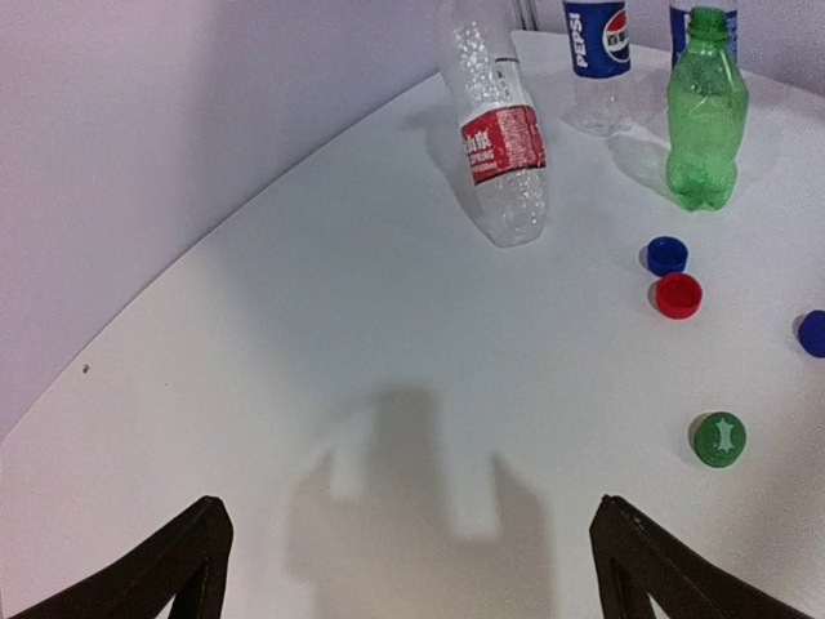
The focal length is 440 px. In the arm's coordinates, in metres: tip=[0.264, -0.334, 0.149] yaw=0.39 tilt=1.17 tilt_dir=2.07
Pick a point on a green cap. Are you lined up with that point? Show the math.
Green cap: pixel (719, 437)
Where the gripper would land if lowered straight down: (483, 579)
Offset right in the image ≈ 0.136 m
Offset up in the image ≈ 0.048 m
Image right, in the arm's axes = (cos(yaw), sin(yaw)) = (cos(0.39), sin(0.39)) = (0.925, 0.380)
Image up, in the arm's axes = (-sin(yaw), cos(yaw)) = (-0.380, 0.925)
Move = offset right × image right + offset up × image up = 0.136 × (0.925, 0.380) + 0.048 × (-0.380, 0.925) = (0.108, 0.096) m
Target = tip + move = (0.264, -0.334) + (0.108, 0.096) = (0.372, -0.238) m
Length of the move = √(0.108² + 0.096²) = 0.144 m
Lined up (within 0.02 m)? 0.144 ≥ 0.02, so no
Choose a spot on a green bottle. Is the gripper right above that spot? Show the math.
Green bottle: pixel (705, 89)
Where the gripper would land if lowered straight down: (483, 579)
Offset right in the image ≈ 0.197 m
Offset up in the image ≈ 0.230 m
Image right, in the arm's axes = (cos(yaw), sin(yaw)) = (cos(0.39), sin(0.39)) = (0.925, 0.380)
Image up, in the arm's axes = (-sin(yaw), cos(yaw)) = (-0.380, 0.925)
Move = offset right × image right + offset up × image up = 0.197 × (0.925, 0.380) + 0.230 × (-0.380, 0.925) = (0.095, 0.288) m
Target = tip + move = (0.264, -0.334) + (0.095, 0.288) = (0.359, -0.046) m
Length of the move = √(0.095² + 0.288²) = 0.303 m
Lined up (within 0.02 m)? 0.303 ≥ 0.02, so no
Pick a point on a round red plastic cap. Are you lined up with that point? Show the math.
Round red plastic cap: pixel (677, 290)
Where the gripper would land if lowered straight down: (483, 579)
Offset right in the image ≈ 0.149 m
Offset up in the image ≈ 0.152 m
Image right, in the arm's axes = (cos(yaw), sin(yaw)) = (cos(0.39), sin(0.39)) = (0.925, 0.380)
Image up, in the arm's axes = (-sin(yaw), cos(yaw)) = (-0.380, 0.925)
Move = offset right × image right + offset up × image up = 0.149 × (0.925, 0.380) + 0.152 × (-0.380, 0.925) = (0.080, 0.197) m
Target = tip + move = (0.264, -0.334) + (0.080, 0.197) = (0.344, -0.137) m
Length of the move = √(0.080² + 0.197²) = 0.213 m
Lined up (within 0.02 m)? 0.213 ≥ 0.02, so no
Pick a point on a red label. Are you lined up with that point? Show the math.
Red label: pixel (503, 141)
Where the gripper would land if lowered straight down: (483, 579)
Offset right in the image ≈ 0.053 m
Offset up in the image ≈ 0.255 m
Image right, in the arm's axes = (cos(yaw), sin(yaw)) = (cos(0.39), sin(0.39)) = (0.925, 0.380)
Image up, in the arm's axes = (-sin(yaw), cos(yaw)) = (-0.380, 0.925)
Move = offset right × image right + offset up × image up = 0.053 × (0.925, 0.380) + 0.255 × (-0.380, 0.925) = (-0.048, 0.256) m
Target = tip + move = (0.264, -0.334) + (-0.048, 0.256) = (0.216, -0.078) m
Length of the move = √((-0.048)² + 0.256²) = 0.260 m
Lined up (within 0.02 m)? 0.260 ≥ 0.02, so no
